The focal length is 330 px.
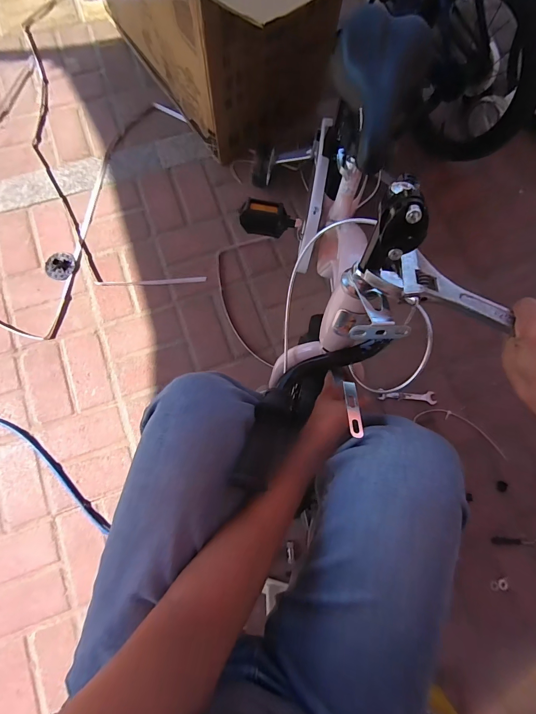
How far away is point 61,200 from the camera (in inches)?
34.95

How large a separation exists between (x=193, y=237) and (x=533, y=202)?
0.973 metres

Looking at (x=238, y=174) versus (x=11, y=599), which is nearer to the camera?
(x=11, y=599)

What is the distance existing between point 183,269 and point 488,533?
0.986 m

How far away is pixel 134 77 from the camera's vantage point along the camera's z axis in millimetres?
962

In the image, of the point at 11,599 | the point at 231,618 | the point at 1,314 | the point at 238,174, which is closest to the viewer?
the point at 231,618

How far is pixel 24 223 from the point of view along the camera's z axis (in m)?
0.869

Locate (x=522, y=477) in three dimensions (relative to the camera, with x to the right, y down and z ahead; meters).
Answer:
(0.605, 0.287, 0.793)

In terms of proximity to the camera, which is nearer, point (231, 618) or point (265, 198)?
point (231, 618)

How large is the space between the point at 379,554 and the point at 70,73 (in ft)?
4.481

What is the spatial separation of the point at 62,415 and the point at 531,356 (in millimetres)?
895

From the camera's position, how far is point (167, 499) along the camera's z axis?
0.320 m

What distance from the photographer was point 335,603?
0.340 meters

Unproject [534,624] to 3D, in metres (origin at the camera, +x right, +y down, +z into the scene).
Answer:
(0.599, 0.602, 0.750)

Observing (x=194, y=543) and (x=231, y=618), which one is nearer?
(x=231, y=618)

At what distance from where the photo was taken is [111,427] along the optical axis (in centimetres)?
80.3

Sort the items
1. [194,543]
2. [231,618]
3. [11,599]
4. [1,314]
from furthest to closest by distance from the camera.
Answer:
[1,314] > [11,599] > [194,543] > [231,618]

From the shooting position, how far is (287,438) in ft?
1.314

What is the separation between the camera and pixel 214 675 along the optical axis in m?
0.275

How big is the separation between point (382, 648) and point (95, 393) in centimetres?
75.5

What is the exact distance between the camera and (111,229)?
2.937 ft

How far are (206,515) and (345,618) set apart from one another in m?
0.169

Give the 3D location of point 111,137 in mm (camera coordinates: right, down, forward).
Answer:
(-444, -622, 945)
